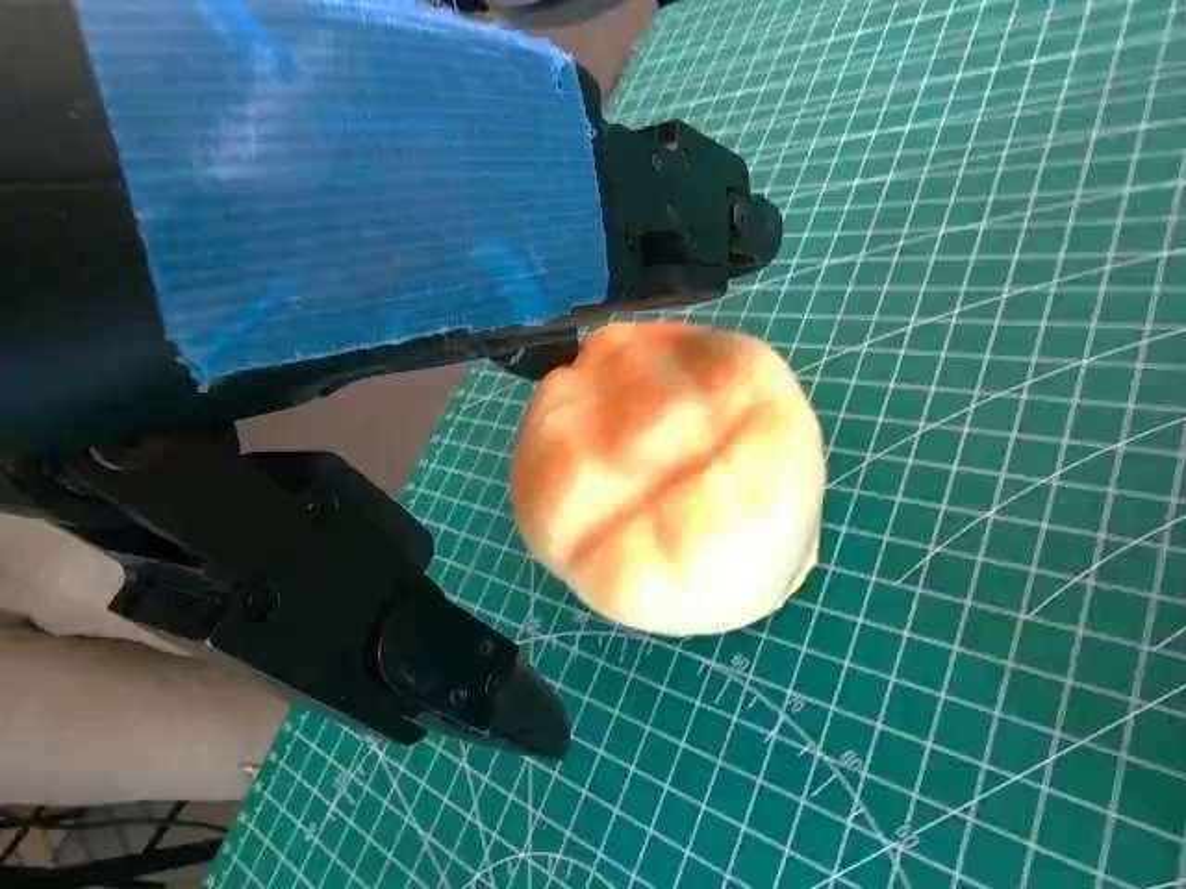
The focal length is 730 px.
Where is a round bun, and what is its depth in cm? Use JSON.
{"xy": [669, 462], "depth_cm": 14.8}
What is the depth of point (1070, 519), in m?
0.14
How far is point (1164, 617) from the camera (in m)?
0.13
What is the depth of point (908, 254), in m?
0.19
